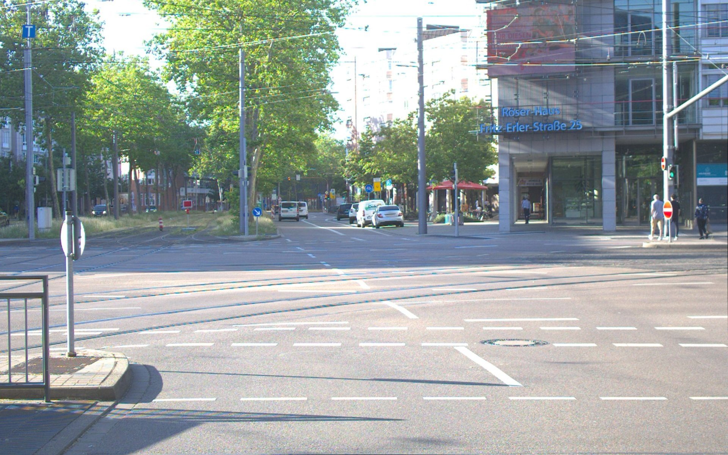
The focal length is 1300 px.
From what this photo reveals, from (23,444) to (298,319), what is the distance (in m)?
9.52

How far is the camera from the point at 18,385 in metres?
10.0

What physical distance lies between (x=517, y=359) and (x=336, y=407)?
355 centimetres

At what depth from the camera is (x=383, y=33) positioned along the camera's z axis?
94.8 ft

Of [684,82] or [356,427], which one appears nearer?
[356,427]

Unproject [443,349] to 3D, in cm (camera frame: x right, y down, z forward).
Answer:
(88, 135, 1396)

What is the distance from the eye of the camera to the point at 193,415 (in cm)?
950

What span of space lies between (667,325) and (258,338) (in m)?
5.29

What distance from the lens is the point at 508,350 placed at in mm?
13806

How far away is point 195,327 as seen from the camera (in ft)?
55.4

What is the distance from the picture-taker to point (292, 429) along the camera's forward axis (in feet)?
29.3

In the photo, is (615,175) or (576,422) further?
(615,175)

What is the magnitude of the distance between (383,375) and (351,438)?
322 centimetres

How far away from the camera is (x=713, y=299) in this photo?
2009cm

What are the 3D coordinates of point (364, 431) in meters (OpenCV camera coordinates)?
(0.02, 1.41, 8.85)

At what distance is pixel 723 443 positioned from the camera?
838 cm

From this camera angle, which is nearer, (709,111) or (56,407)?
(56,407)

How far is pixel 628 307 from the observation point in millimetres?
18985

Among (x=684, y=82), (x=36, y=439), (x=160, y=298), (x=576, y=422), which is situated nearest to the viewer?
(x=36, y=439)

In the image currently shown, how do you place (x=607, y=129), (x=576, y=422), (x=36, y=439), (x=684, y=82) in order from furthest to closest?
(x=607, y=129) > (x=684, y=82) > (x=576, y=422) > (x=36, y=439)

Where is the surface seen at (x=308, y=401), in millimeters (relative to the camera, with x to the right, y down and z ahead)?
(-420, 1395, 10222)

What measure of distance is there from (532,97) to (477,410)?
182 feet

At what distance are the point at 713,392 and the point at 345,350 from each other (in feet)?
14.1
